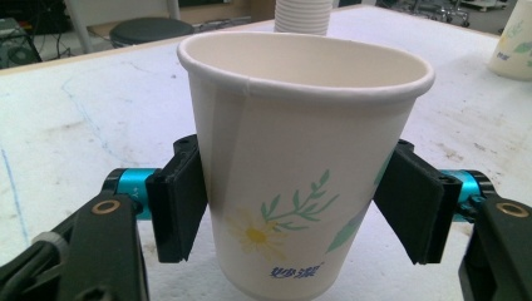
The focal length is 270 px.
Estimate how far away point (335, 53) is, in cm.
10.9
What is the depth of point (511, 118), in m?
0.255
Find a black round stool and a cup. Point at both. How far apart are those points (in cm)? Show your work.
Black round stool: at (141, 30), depth ≈ 103.0 cm
Cup: at (301, 110), depth ≈ 5.7 cm
Offset across the image ≈ 65.9 cm
Depth offset = 103.0 - 5.7 = 97.3 cm
Total distance = √(offset across the image² + depth offset²) = √(65.9² + 97.3²) = 117.5 cm
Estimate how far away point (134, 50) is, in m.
0.331
